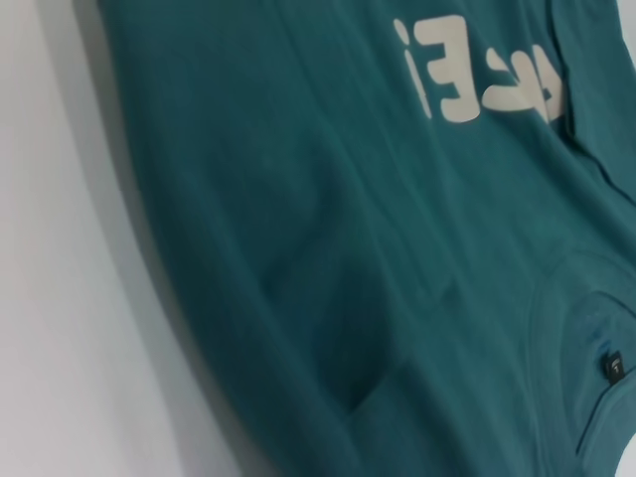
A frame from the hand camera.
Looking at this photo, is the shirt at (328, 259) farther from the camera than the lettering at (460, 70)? no
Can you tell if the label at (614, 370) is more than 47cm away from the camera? no
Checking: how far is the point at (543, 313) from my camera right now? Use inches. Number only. 11.9
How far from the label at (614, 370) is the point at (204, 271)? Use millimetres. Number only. 252
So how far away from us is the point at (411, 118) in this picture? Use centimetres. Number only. 27.4
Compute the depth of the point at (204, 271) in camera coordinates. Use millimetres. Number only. 180
